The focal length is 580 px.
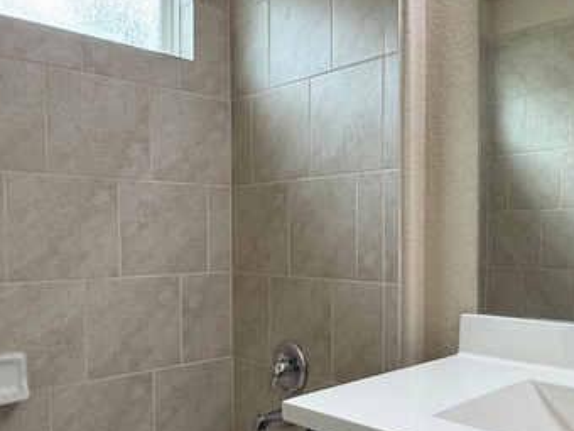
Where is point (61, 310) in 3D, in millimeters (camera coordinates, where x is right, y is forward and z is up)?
(-608, 1692, -265)

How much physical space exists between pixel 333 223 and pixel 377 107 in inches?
13.3

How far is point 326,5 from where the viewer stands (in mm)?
1623

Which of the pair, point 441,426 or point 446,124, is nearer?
point 441,426

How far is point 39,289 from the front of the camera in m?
1.66

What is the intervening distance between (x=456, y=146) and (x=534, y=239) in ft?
1.00

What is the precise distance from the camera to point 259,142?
188 cm

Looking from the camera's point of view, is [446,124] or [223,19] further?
[223,19]

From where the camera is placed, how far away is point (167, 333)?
187cm

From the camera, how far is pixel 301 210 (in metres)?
1.70

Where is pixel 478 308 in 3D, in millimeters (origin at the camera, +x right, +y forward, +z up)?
(459, 1323, -223)

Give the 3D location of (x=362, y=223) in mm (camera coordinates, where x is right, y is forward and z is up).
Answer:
(199, 1503, -23)

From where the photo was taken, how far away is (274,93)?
181 centimetres

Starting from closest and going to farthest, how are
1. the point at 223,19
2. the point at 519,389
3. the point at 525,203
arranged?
the point at 519,389, the point at 525,203, the point at 223,19

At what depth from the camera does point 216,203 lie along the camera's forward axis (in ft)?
6.47

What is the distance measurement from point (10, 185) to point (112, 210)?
0.85ft

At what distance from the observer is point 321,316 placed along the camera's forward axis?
1.62 meters

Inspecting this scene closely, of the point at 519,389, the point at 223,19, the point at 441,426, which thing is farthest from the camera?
the point at 223,19

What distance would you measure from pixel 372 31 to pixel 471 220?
1.79ft

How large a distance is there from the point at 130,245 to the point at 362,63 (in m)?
0.86

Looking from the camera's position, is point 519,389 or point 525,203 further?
point 525,203

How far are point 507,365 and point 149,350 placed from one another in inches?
43.4

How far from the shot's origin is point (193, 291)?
1918mm
